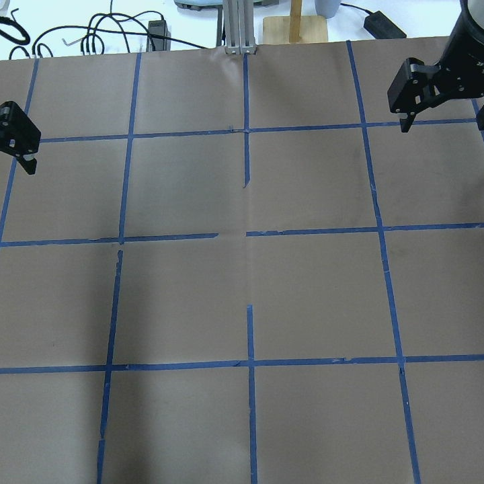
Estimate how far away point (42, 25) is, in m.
1.246
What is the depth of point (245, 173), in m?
0.942
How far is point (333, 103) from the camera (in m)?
0.996
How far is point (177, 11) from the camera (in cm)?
123.8
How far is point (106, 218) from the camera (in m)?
0.914
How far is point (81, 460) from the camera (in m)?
0.740
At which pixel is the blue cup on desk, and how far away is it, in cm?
(327, 9), 117.9 cm
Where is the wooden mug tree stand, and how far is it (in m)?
(295, 28), 1.149 m
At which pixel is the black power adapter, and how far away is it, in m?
(376, 23), 1.160 m
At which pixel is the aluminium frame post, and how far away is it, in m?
(239, 35), 1.018 m
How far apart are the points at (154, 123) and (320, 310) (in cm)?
52.5
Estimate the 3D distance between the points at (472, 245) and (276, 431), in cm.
48.1
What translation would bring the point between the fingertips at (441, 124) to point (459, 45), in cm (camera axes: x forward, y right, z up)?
-14.2, -4.6, 3.6
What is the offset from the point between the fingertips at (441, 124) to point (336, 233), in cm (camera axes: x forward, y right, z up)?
30.2, -6.5, -12.8
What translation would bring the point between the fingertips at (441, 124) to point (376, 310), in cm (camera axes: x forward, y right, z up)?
24.0, -0.9, -26.1
